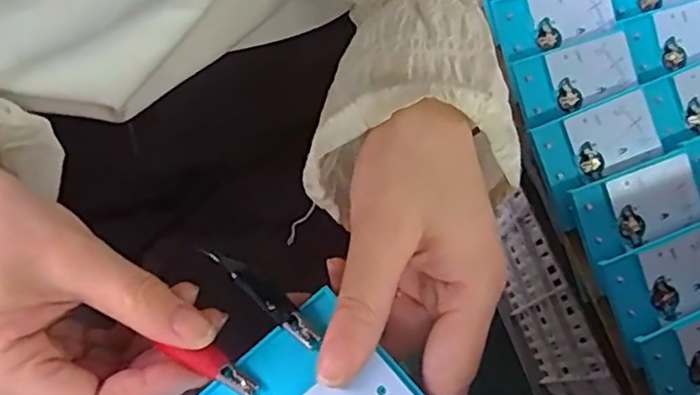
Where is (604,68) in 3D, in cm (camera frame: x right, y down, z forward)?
(23.4, -11.9, 57.9)

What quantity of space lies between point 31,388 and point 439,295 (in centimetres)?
14.8

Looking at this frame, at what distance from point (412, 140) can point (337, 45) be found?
0.495 feet

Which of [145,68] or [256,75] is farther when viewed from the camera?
[256,75]

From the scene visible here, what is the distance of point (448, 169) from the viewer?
9.07 inches

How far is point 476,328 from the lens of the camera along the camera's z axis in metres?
0.23

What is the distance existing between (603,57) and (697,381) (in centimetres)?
29.3

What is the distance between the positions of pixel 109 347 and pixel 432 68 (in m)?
0.18

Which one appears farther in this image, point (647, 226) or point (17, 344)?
point (647, 226)

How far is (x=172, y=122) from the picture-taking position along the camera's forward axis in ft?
1.21

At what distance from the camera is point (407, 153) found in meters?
0.23

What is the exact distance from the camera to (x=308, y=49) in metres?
0.36

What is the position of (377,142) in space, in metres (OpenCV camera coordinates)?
(0.011, -0.021, 0.243)

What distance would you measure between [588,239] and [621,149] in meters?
0.09

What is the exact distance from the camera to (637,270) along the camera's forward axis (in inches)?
20.65

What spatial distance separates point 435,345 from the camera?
9.15 inches

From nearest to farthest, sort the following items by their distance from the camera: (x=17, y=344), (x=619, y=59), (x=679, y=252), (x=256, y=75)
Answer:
(x=17, y=344)
(x=256, y=75)
(x=679, y=252)
(x=619, y=59)

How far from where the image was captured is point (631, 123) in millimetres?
564

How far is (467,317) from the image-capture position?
0.23m

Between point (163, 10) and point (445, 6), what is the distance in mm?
136

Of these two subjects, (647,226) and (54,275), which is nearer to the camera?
(54,275)

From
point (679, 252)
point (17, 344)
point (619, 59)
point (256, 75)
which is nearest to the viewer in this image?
point (17, 344)

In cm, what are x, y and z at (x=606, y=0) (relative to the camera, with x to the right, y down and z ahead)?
(24.2, -18.6, 59.5)
